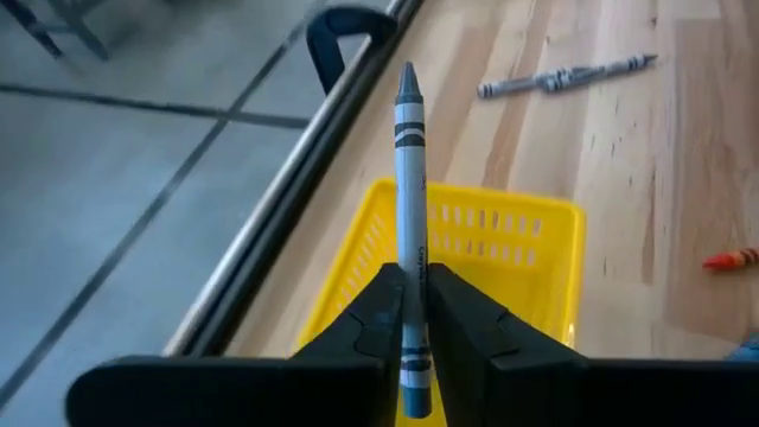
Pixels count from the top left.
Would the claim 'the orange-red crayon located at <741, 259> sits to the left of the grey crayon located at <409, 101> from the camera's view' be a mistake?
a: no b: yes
b: yes
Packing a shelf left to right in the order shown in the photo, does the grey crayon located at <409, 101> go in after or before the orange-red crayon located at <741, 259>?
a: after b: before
b: before
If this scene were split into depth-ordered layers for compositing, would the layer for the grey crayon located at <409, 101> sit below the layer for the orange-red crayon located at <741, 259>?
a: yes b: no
b: no
